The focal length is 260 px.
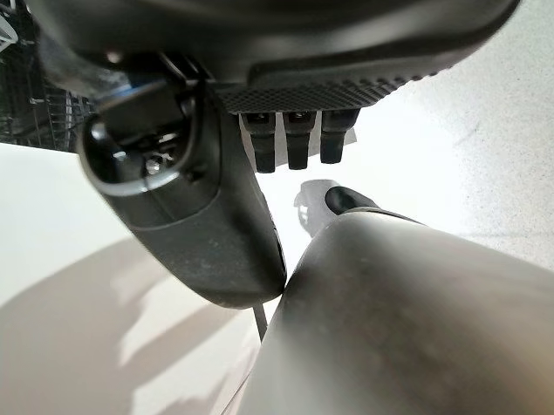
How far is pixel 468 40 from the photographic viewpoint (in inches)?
2.14

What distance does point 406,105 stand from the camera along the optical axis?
0.595 meters

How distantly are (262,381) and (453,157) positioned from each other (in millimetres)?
642

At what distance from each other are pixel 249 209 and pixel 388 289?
4.2 centimetres

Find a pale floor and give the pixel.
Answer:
(102, 348)

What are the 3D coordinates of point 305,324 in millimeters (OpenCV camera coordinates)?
(7, 30, 67)

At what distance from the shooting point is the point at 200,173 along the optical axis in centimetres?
5.2

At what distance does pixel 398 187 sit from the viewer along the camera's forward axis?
0.591 m

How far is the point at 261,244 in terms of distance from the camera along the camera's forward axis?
7.0 centimetres

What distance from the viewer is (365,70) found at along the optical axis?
63 millimetres

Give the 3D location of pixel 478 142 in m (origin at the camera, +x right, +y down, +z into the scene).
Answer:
(0.412, -0.133, 0.545)

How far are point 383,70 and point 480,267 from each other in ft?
0.229

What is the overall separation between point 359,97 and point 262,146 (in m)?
0.089

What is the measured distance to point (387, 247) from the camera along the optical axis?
0.302ft

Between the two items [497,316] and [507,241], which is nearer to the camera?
[497,316]

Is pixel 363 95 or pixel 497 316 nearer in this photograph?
pixel 497 316

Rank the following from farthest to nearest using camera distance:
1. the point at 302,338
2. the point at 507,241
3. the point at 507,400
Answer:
the point at 507,241 > the point at 302,338 > the point at 507,400

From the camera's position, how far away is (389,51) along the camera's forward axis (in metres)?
0.054
